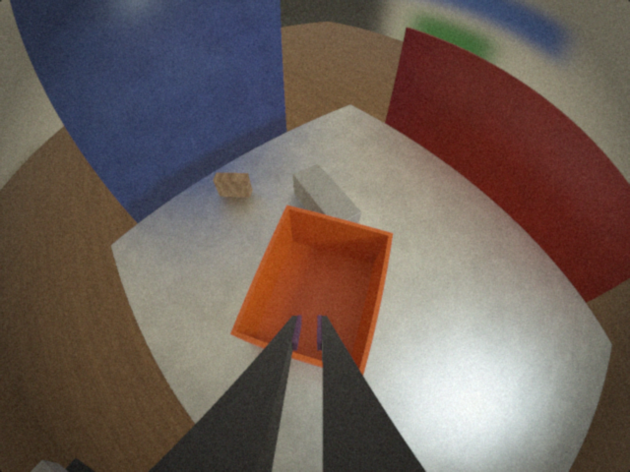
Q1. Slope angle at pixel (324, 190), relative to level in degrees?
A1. 0

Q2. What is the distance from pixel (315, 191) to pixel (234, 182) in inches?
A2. 5.1

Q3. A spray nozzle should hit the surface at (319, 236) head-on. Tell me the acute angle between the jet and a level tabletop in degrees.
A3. 0

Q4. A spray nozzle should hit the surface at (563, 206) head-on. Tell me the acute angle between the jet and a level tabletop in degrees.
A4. 0

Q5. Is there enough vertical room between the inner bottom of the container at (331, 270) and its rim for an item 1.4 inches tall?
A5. yes

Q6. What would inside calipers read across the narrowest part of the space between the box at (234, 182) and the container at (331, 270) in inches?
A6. 4.2

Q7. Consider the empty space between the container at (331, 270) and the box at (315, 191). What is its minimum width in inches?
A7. 0.4

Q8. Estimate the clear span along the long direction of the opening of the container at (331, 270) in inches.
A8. 5.8

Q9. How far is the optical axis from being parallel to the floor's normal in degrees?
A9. 31

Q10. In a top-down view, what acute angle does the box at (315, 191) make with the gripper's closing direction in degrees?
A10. 58

